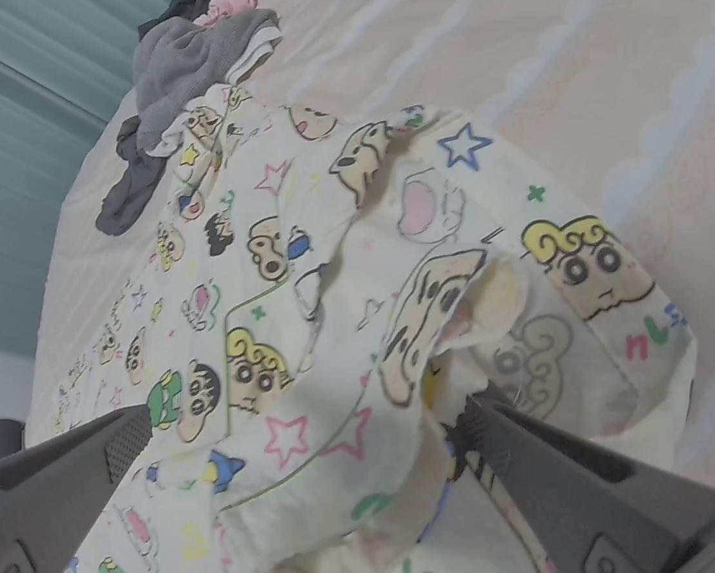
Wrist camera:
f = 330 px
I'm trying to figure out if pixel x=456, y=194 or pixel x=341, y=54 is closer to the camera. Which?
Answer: Pixel x=456, y=194
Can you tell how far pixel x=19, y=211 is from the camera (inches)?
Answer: 41.8 inches
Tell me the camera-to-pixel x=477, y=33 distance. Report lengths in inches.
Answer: 6.6 inches
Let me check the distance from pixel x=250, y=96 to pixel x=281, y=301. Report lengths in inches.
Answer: 9.0 inches
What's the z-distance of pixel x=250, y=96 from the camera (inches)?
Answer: 11.1 inches
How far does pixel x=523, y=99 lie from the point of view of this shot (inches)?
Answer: 5.7 inches
